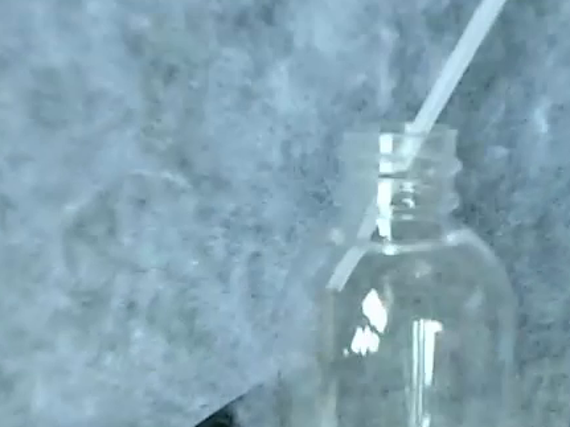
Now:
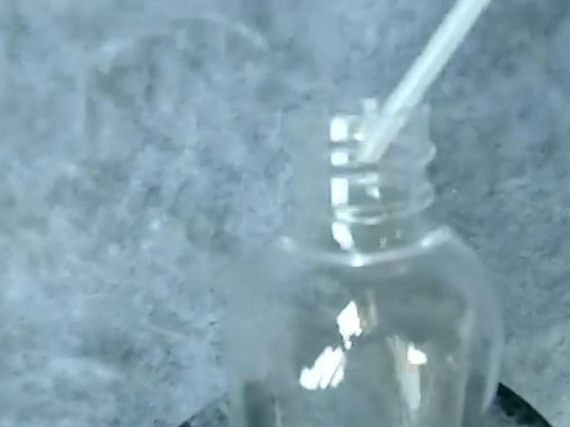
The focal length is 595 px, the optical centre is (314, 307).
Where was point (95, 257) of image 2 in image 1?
[97, 365]
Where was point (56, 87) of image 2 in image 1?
[39, 242]
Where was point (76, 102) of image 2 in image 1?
[56, 250]
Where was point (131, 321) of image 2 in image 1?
[137, 413]
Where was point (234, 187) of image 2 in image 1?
[195, 292]
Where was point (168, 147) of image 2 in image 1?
[134, 271]
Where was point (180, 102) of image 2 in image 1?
[135, 235]
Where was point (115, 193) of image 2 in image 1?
[101, 313]
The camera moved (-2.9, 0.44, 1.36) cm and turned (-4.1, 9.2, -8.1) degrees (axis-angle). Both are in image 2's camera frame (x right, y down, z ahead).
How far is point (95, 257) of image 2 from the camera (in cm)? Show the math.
Match in image 1: (97, 365)
Lens distortion: small
Without the rotation = (97, 365) rotated by (4.1, -9.2, 8.1) degrees = (-22, 285)
Shift in x = -22 − 95 = -117 px
Pixels from centre = -22 − 314 = -336 px
Depth = (focal length × move right − pixels from centre × move ahead) / shift = (595 × (-2.9) − (-336) × 1.36) / (-117) = (-1725.5 − (-456.96)) / (-117) = -1268.54 / (-117) = 10.8 cm
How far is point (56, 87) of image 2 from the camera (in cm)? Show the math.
Match in image 1: (39, 242)
Lens distortion: small
Without the rotation = (39, 242) rotated by (4.1, -9.2, 8.1) degrees = (-75, 141)
Shift in x = -75 − 56 = -131 px
Pixels from centre = -75 − 314 = -389 px
Depth = (focal length × move right − pixels from centre × move ahead) / shift = (595 × (-2.9) − (-389) × 1.36) / (-131) = (-1725.5 − (-529.04)) / (-131) = -1196.46 / (-131) = 9.1 cm
